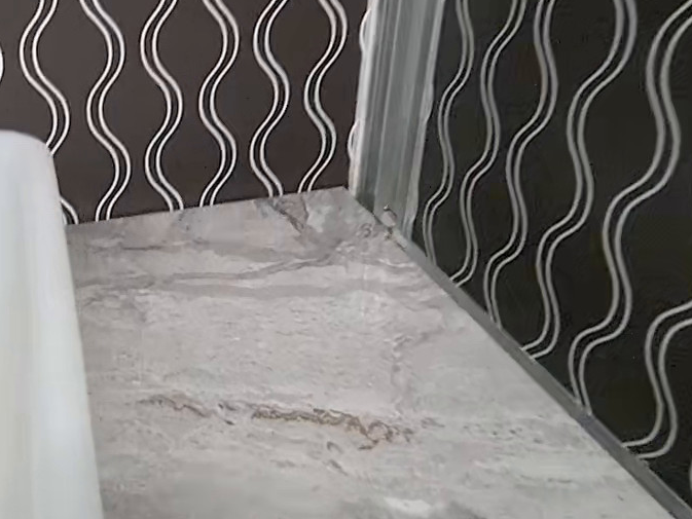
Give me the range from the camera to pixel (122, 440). Around 29.0 cm.
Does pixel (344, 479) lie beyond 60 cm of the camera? No
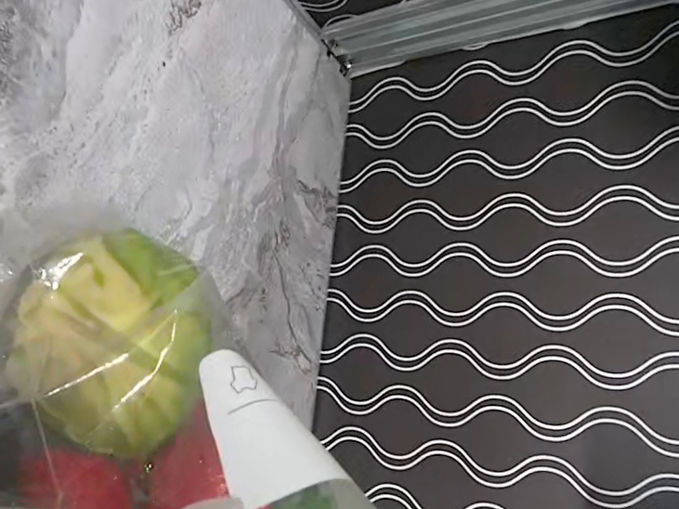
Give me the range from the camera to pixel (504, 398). Around 54.6 cm.
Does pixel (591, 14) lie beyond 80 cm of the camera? No
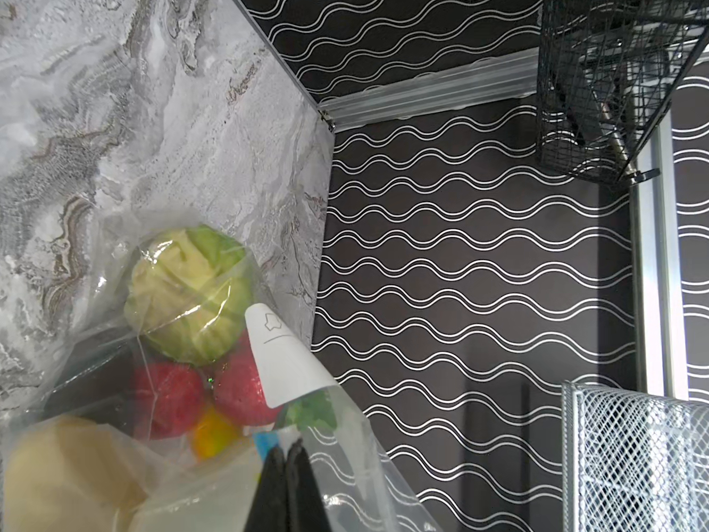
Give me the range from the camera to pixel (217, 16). Around 33.5 cm.
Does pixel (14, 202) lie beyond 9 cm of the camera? Yes
